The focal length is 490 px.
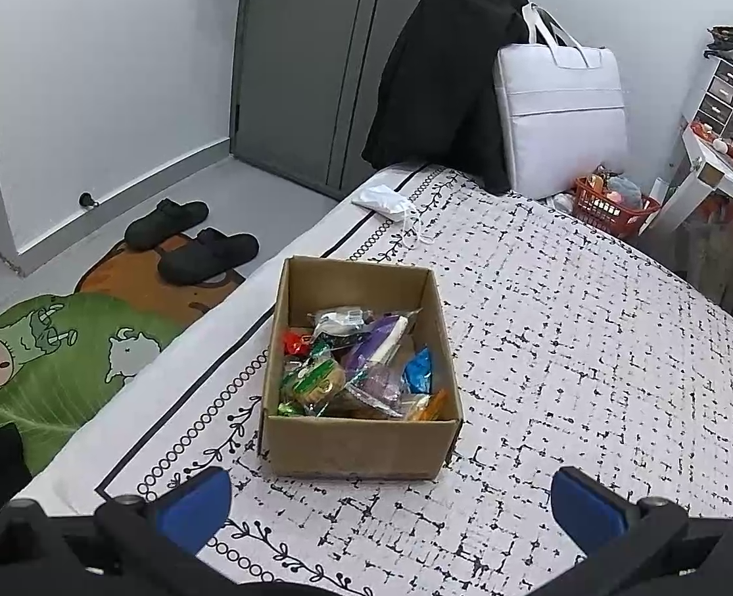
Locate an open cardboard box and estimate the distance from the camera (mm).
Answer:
(359,448), 366 mm

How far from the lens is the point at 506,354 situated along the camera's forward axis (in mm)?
550

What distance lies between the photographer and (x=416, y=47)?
77.8 centimetres

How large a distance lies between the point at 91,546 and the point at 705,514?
0.568m

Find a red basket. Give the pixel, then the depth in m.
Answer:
(613, 210), 0.778 m

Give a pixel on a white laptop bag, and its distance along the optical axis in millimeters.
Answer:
(563,113), 799 millimeters

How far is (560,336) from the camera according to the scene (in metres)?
0.583

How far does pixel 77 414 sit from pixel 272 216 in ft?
2.805

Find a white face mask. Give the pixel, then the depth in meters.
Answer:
(392, 205), 0.686 meters

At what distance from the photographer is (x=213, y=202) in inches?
59.71

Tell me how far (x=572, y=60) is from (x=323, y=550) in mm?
905

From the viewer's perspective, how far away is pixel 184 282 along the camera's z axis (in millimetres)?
1181

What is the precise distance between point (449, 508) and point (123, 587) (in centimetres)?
38.2

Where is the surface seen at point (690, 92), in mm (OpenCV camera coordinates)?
(742, -509, 889)

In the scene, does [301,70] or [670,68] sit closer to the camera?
[670,68]

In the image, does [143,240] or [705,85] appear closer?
[705,85]

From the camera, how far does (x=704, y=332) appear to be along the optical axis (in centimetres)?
64.1

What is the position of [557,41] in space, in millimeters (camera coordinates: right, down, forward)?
(363, -516, 817)

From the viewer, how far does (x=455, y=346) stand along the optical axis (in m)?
0.551

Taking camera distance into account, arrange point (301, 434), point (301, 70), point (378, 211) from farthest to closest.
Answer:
point (301, 70) → point (378, 211) → point (301, 434)

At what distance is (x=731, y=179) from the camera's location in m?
0.613
